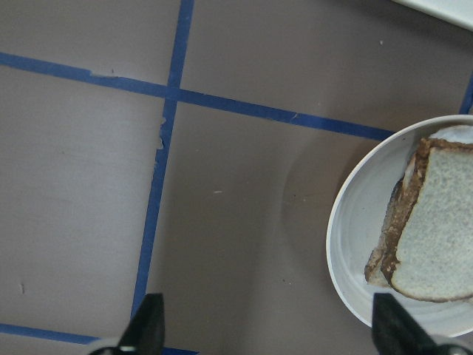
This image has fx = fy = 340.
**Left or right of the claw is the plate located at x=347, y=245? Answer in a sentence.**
With the gripper as reference, the plate located at x=347, y=245 sits to the right.

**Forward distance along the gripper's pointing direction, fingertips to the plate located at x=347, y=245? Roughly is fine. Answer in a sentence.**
Along the gripper's pointing direction, the plate located at x=347, y=245 lies ahead of the fingertips by 0.14 m.

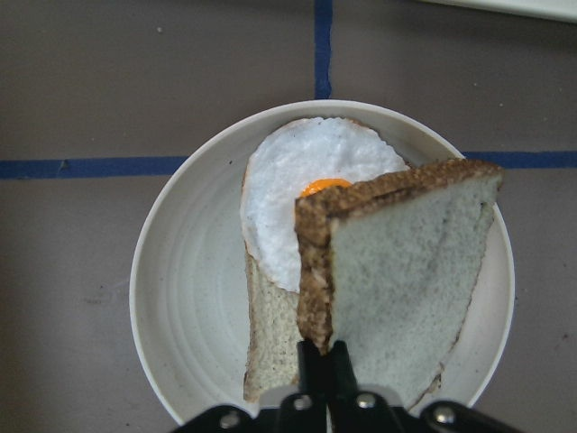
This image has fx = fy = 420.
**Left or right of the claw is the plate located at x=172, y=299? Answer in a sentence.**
With the gripper as reference, the plate located at x=172, y=299 sits to the left.

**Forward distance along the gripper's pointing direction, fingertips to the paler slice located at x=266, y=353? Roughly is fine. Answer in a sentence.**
Along the gripper's pointing direction, the paler slice located at x=266, y=353 lies ahead of the fingertips by 0.06 m.

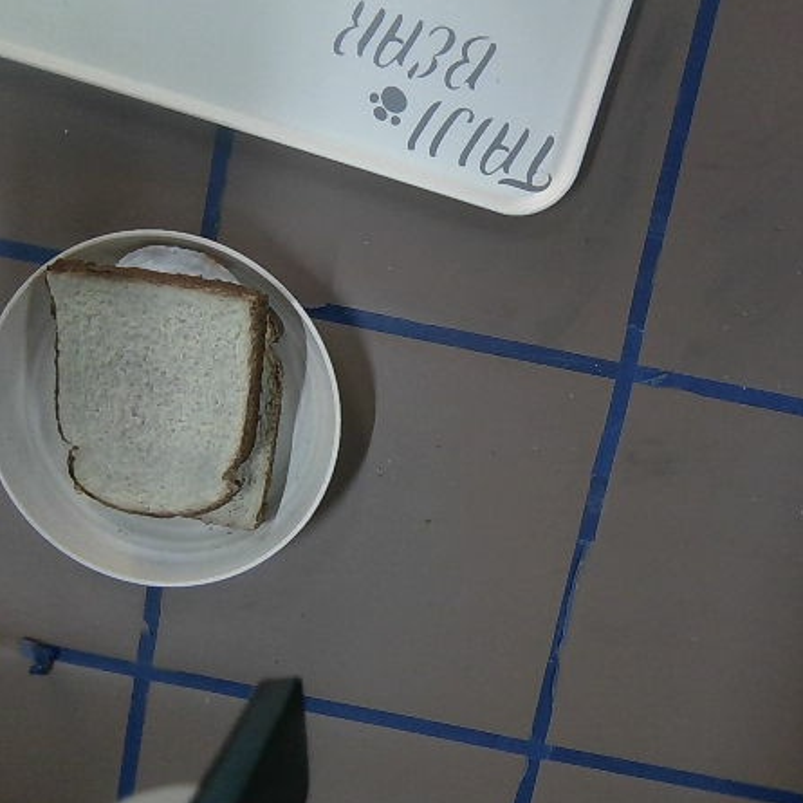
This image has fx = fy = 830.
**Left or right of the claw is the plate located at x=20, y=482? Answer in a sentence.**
With the gripper as reference, the plate located at x=20, y=482 sits to the left.

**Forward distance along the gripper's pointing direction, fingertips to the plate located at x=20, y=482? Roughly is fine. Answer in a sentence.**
Along the gripper's pointing direction, the plate located at x=20, y=482 lies ahead of the fingertips by 0.31 m.

